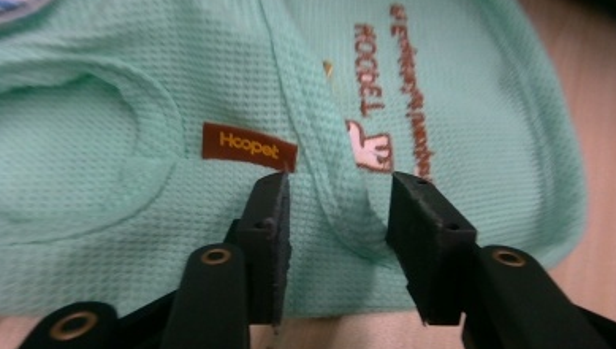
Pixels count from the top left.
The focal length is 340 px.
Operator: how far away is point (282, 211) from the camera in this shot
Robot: Somewhere near 84 millimeters.
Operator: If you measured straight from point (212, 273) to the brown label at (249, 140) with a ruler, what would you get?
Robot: It comes to 47 millimeters.
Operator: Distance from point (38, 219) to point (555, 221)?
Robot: Looks like 160 millimeters.
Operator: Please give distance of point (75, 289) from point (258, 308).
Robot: I'd say 48 millimeters.
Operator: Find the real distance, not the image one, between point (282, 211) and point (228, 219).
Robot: About 20 millimeters apart.
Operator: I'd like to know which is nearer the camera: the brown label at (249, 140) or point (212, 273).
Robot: The nearer one is point (212, 273).
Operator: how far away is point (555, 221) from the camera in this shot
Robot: Depth: 120 millimeters.
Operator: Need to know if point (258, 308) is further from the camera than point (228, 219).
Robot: no
